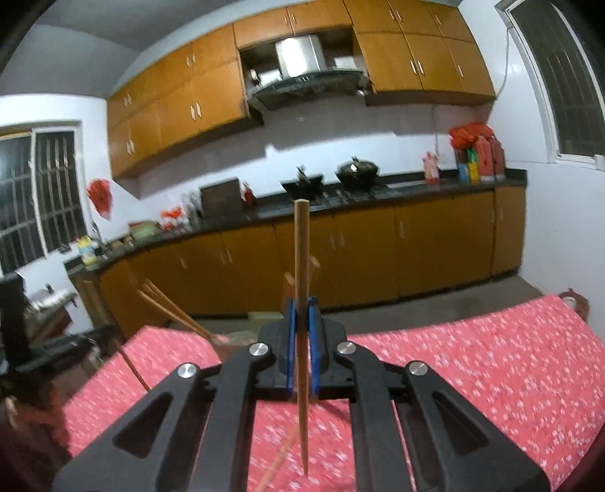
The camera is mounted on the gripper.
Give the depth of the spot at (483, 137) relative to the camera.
121.5 cm
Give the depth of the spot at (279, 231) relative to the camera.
143.6 cm
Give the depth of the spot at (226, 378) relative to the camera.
6.2 cm
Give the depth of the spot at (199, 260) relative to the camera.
158.1 cm
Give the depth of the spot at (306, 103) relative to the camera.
167.6 cm
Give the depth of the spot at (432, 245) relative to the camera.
133.1 cm
